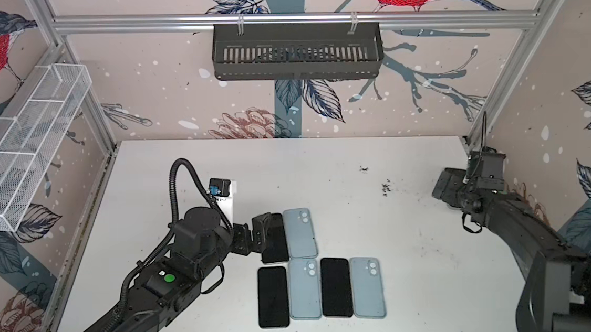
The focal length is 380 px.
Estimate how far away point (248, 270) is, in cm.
94.7
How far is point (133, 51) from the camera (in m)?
1.05
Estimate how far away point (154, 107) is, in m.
1.19
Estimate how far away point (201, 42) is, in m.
1.04
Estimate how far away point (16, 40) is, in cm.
86.4
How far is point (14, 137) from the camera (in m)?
0.79
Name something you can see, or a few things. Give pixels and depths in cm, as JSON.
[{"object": "black hanging basket", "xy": [261, 51], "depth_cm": 110.2}]
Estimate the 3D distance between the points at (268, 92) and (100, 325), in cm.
84.2
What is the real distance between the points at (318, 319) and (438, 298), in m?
0.31
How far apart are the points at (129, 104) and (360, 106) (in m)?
0.72
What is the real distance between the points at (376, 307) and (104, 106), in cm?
97.7
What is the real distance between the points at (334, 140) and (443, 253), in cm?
48.7
